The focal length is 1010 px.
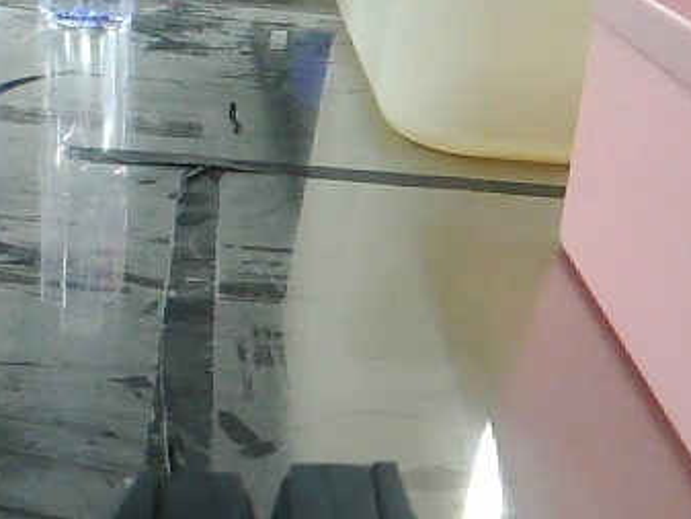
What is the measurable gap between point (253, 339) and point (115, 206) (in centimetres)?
10.9

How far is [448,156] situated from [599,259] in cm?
14.3

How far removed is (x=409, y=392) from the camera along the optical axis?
292mm

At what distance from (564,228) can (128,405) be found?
0.205 metres

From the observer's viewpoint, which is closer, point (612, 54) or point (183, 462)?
point (183, 462)

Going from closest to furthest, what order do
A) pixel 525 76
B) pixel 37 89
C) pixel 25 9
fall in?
pixel 525 76 → pixel 37 89 → pixel 25 9

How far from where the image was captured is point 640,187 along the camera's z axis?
1.067 feet

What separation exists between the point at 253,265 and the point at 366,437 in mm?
104

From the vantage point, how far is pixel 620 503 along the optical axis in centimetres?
25.9

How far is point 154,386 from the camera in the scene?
0.276 meters

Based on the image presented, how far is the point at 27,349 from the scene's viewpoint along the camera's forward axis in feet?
0.928

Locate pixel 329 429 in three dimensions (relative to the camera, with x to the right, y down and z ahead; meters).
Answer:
(-0.004, 0.045, 0.269)

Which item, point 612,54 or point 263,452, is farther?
point 612,54

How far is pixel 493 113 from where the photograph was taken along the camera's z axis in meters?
0.467

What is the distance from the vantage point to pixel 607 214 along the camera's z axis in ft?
1.159

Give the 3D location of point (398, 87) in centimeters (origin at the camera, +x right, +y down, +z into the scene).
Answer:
(2.5, -8.3, 49.2)

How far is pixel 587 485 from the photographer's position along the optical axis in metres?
0.264

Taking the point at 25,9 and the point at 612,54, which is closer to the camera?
the point at 612,54

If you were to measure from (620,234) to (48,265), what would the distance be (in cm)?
18.9

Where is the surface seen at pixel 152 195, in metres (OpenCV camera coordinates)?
(-0.077, -0.025, 0.401)

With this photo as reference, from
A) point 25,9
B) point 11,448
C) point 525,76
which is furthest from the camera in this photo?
point 25,9

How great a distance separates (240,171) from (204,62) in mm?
187

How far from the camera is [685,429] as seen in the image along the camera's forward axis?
0.928 feet
